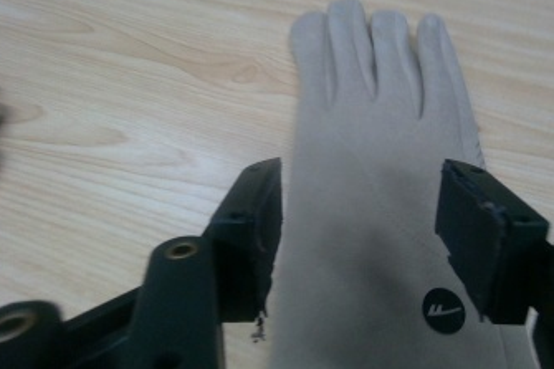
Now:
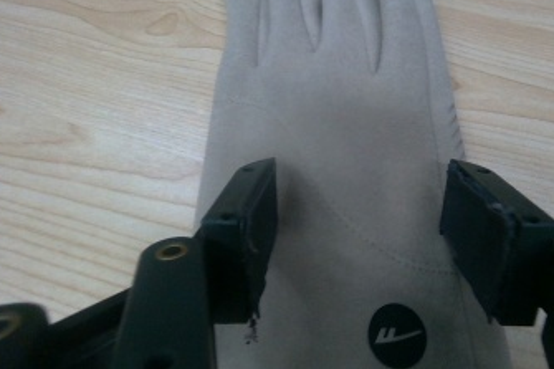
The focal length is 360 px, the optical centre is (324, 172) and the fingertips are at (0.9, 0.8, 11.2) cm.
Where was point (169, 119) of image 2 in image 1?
[255, 149]
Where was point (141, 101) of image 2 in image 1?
[232, 134]
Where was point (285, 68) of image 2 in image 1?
[351, 113]
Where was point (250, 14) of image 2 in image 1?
[319, 70]
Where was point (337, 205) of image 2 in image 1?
[396, 215]
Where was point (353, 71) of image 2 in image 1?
[403, 117]
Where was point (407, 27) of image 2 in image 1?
[442, 85]
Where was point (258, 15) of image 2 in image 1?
[324, 71]
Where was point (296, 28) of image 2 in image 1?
[358, 83]
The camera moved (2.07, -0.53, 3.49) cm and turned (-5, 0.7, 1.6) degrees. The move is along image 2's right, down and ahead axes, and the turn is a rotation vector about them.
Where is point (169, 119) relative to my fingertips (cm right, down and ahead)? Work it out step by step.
Same point in image 1: (255, 149)
Lens distortion: small
Corrected for the turn = (255, 149) rotated by (5, -0.7, -1.6) degrees = (249, 119)
Disparity in x = 249 - 169 = 80 px
Pixels from centre = 249 - 324 = -75 px
Depth = (focal length * move right - pixels from centre * move ahead) / disparity = (360 * 2.07 - (-75) * 3.49) / 80 = (745.2 - (-261.75)) / 80 = 1006.95 / 80 = 12.6 cm
Right of the camera = (x - centre x) * depth / focal length = (169 - 324) * 12.6 / 360 = -5.4 cm
Down from the camera = (y - centre y) * depth / focal length = (119 - 172) * 12.6 / 360 = -1.9 cm
From the fingertips = (right, down, depth) - fingertips = (-5.4, -1.9, 12.6) - (0.9, 0.8, 11.2) = (-6.3, -2.7, 1.4) cm
Would the fingertips close on that exact spot? no
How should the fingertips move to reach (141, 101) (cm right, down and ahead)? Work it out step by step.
Same point in image 1: (232, 134)
Lens distortion: small
Corrected for the turn = (232, 134) rotated by (5, -0.7, -1.6) degrees = (225, 104)
Disparity in x = 225 - 141 = 84 px
Pixels from centre = 225 - 324 = -99 px
Depth = (focal length * move right - pixels from centre * move ahead) / disparity = (360 * 2.07 - (-99) * 3.49) / 84 = (745.2 - (-345.51)) / 84 = 1090.71 / 84 = 13.0 cm
Right of the camera = (x - centre x) * depth / focal length = (141 - 324) * 13.0 / 360 = -6.6 cm
Down from the camera = (y - centre y) * depth / focal length = (101 - 172) * 13.0 / 360 = -2.6 cm
From the fingertips = (right, down, depth) - fingertips = (-6.6, -2.6, 13.0) - (0.9, 0.8, 11.2) = (-7.5, -3.4, 1.8) cm
Would the fingertips close on that exact spot? no
